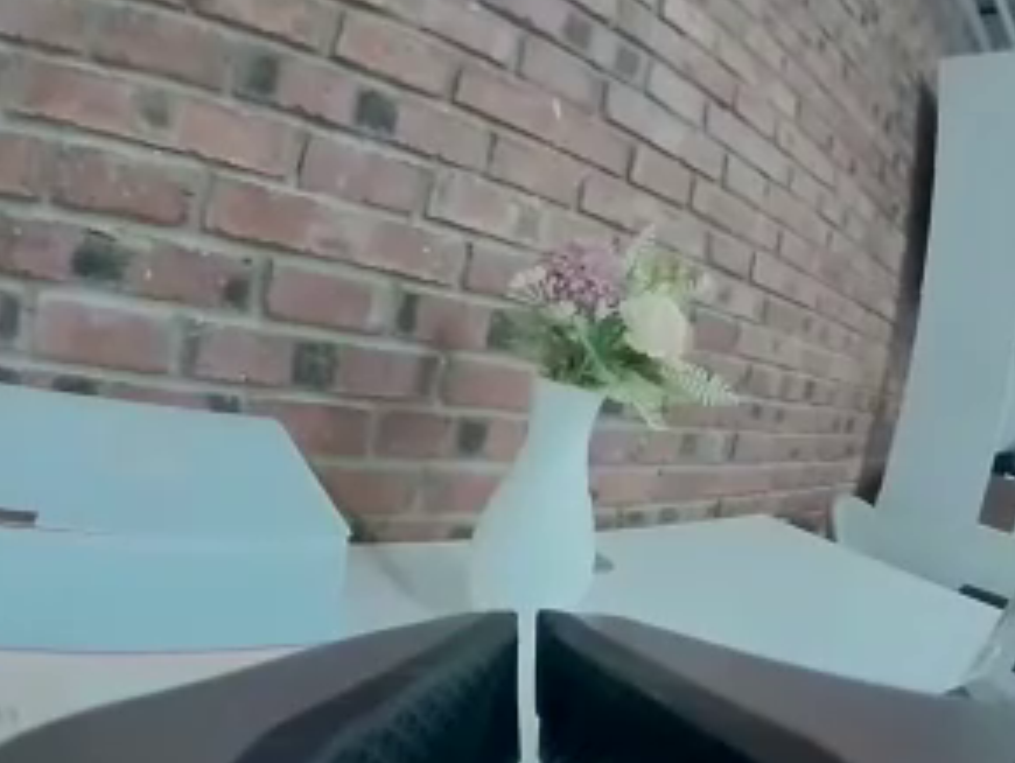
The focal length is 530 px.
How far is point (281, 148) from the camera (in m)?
0.417
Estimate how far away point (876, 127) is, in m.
1.055
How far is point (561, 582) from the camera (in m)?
0.407
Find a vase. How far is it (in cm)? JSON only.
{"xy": [540, 533], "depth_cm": 39.7}
